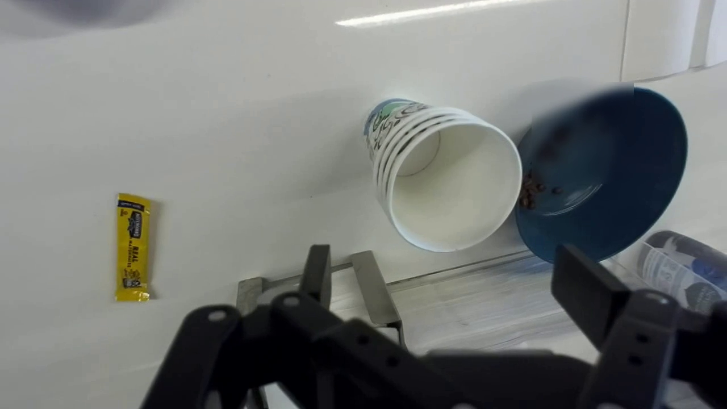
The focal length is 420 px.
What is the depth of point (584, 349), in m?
0.37
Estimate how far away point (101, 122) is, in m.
0.33
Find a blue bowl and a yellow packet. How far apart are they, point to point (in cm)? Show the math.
Blue bowl: at (639, 193), depth ≈ 42.4 cm
Yellow packet: at (133, 247), depth ≈ 37.0 cm
Offset across the image ≈ 48.6 cm
Depth offset = 42.4 - 37.0 = 5.4 cm
Straight-line distance = √(offset across the image² + depth offset²) = √(48.6² + 5.4²) = 48.9 cm
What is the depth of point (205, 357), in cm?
9.3
